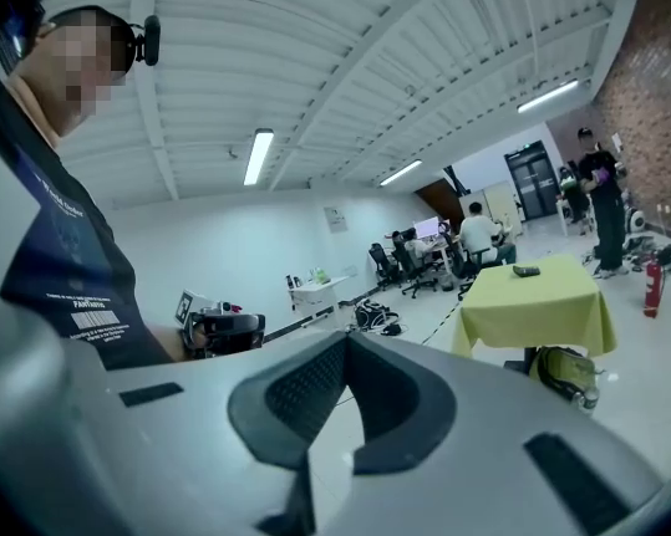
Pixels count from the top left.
the spot at 285,80 vs the spot at 209,280 farther ... spot at 209,280
farther of the spot at 471,302 and the spot at 380,157 ... spot at 380,157
depth at the spot at 450,149 (m) ... 3.44
closer to camera (the spot at 425,96 vs the spot at 186,277) ... spot at 425,96
